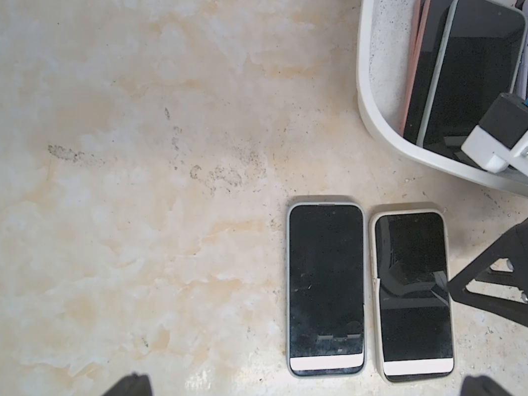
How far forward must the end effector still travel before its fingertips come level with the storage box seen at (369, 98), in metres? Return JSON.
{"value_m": 0.19}

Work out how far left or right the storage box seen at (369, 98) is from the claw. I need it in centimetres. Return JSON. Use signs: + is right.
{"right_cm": 6}

